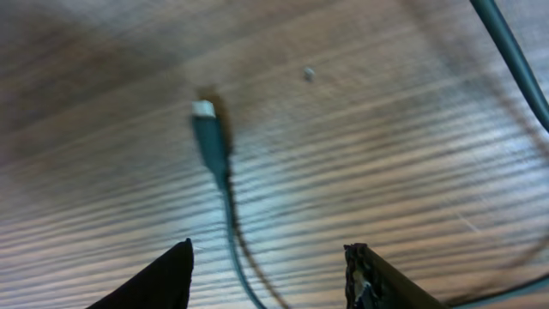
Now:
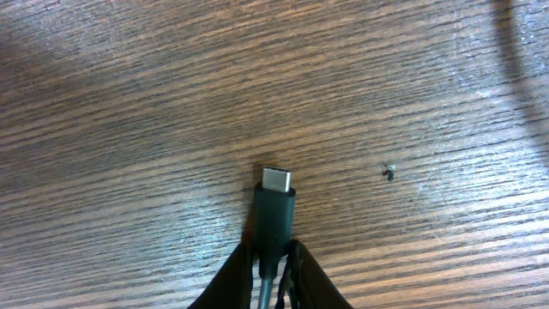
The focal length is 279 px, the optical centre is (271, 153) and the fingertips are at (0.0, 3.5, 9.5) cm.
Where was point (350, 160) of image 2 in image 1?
[275, 67]
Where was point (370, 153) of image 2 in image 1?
[291, 59]
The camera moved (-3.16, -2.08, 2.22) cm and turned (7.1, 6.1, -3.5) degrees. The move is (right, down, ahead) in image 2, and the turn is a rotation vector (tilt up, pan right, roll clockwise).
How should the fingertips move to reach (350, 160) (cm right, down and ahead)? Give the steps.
In image 1: (275, 67)
Lens distortion: small
Corrected for the turn = (275, 67) rotated by (-7.1, -6.1, 3.5) degrees = (250, 103)
Shift in x = 250 - 350 = -100 px
Pixels from centre = 250 - 271 = -21 px
Depth = (focal length · move right - pixels from centre · move ahead) / shift = (279 · (-3.16) - (-21) · 2.22) / (-100) = (-881.64 - (-46.62)) / (-100) = -835.02 / (-100) = 8.4 cm
Right of the camera = (x - centre x) · depth / focal length = (350 - 271) · 8.4 / 279 = 2.4 cm
Down from the camera = (y - centre y) · depth / focal length = (160 - 153) · 8.4 / 279 = 0.2 cm
Offset = (right, down, depth) - fingertips = (2.4, 0.2, 8.4) - (0.0, 3.5, 9.5) = (2.4, -3.3, -1.1) cm
Between the fingers? no
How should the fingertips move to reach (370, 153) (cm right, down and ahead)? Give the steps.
In image 1: (291, 59)
Lens distortion: small
Corrected for the turn = (291, 59) rotated by (-7.1, -6.1, 3.5) degrees = (266, 97)
Shift in x = 266 - 370 = -104 px
Pixels from centre = 266 - 271 = -5 px
Depth = (focal length · move right - pixels from centre · move ahead) / shift = (279 · (-3.16) - (-5) · 2.22) / (-104) = (-881.64 - (-11.1)) / (-104) = -870.54 / (-104) = 8.4 cm
Right of the camera = (x - centre x) · depth / focal length = (370 - 271) · 8.4 / 279 = 3.0 cm
Down from the camera = (y - centre y) · depth / focal length = (153 - 153) · 8.4 / 279 = 0.0 cm
Offset = (right, down, depth) - fingertips = (3.0, 0.0, 8.4) - (0.0, 3.5, 9.5) = (3.0, -3.5, -1.1) cm
Between the fingers? no
